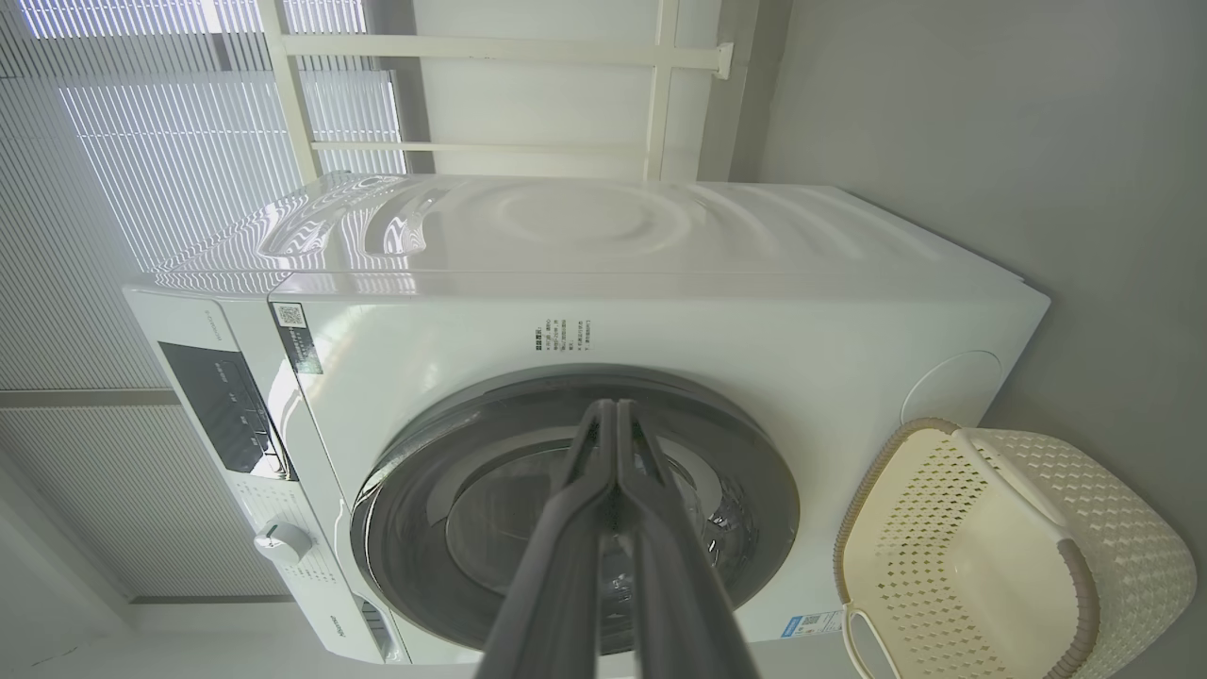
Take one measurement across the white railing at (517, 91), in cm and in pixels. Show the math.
Physical size ≈ 91.6 cm
Edge pixels: (278, 91), (669, 91)
Apparent size = 669 - 278 = 391 px
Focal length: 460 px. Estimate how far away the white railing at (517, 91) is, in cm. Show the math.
Distance = focal length · physical size / apparent size = 460 · 91.6 / 391 = 107.8 cm
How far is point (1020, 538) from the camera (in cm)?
47.9
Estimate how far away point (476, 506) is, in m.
0.50
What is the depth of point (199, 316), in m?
0.36
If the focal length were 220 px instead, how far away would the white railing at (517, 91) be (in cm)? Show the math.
Distance = focal length · physical size / apparent size = 220 · 91.6 / 391 = 51.5 cm
